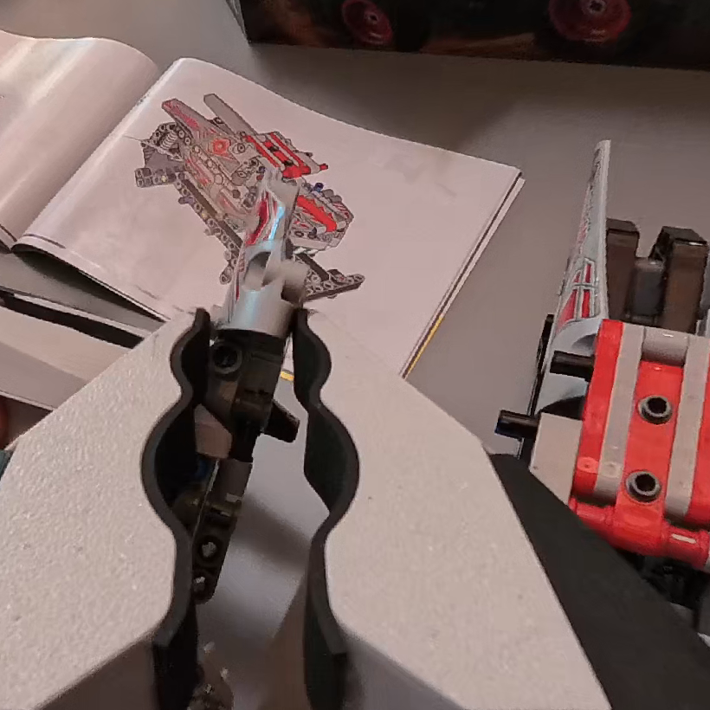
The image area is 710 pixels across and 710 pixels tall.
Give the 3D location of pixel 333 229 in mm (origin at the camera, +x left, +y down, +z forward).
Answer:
(13, -53, 299)

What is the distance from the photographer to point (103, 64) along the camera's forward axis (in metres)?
0.352

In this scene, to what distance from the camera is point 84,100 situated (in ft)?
1.105

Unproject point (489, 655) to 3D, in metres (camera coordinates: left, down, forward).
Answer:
(-0.012, 0.030, 0.070)

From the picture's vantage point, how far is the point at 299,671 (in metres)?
0.208

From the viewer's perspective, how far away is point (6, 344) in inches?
5.40

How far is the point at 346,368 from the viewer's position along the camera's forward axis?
0.113m

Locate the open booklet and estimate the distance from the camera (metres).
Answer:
(183, 176), 0.309 metres

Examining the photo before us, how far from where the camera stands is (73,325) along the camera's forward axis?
0.632ft

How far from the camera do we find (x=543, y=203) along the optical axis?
298 millimetres

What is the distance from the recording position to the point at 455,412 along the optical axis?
0.826 feet
